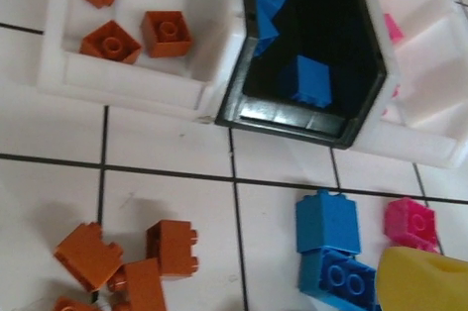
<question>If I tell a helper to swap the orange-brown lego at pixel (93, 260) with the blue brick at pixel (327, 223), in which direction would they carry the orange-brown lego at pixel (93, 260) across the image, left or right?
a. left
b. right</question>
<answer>b. right</answer>
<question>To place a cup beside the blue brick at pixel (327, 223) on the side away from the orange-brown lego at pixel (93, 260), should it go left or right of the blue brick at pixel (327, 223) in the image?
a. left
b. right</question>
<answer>b. right</answer>
